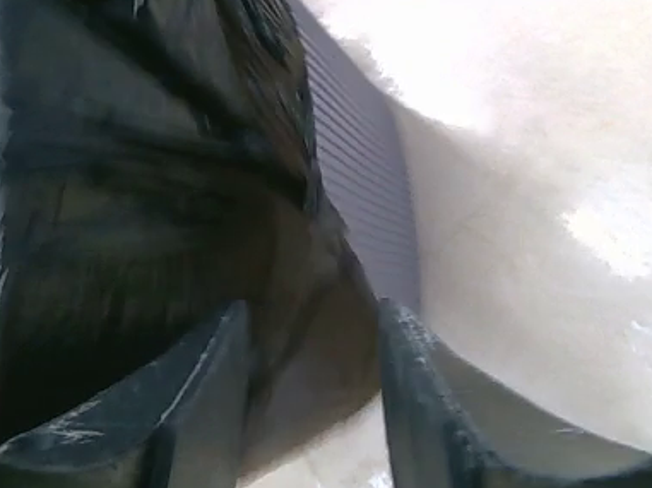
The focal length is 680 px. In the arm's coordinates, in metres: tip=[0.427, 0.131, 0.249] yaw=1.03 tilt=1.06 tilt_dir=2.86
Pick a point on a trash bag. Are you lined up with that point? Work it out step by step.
Trash bag: at (35, 125)
Spot straight below the gripper: (497, 320)
Error right in the picture ≈ -0.024 m
Error up in the picture ≈ 0.031 m
Picture right, in the arm's axes = (cos(yaw), sin(yaw)) = (cos(1.03), sin(1.03)) = (0.515, 0.857)
Picture up, in the arm's axes = (-sin(yaw), cos(yaw)) = (-0.857, 0.515)
Move = error right × picture right + error up × picture up = -0.024 × (0.515, 0.857) + 0.031 × (-0.857, 0.515) = (-0.039, -0.005) m
Goal = tip + move = (0.427, 0.131) + (-0.039, -0.005) = (0.388, 0.126) m
Distance to move = √((-0.039)² + (-0.005)²) = 0.039 m
Lined up (within 0.02 m)? 0.039 ≥ 0.02, so no
